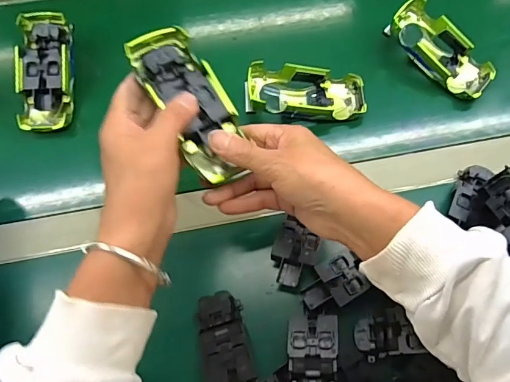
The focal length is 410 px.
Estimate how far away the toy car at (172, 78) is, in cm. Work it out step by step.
Edge pixels: (149, 32), (236, 178)
True size: about 14.1 cm
Size in pixels = sqrt((236 - 149)^2 + (178 - 32)^2) = 170 px
Depth = focal length * true size / size in pixels = 410 * 14.1 / 170 = 34.0 cm
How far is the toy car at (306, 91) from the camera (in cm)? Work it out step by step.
Edge pixels: (245, 85), (366, 103)
True size: about 13.7 cm
Size in pixels = sqrt((366 - 245)^2 + (103 - 85)^2) = 122 px
Depth = focal length * true size / size in pixels = 410 * 13.7 / 122 = 46.0 cm
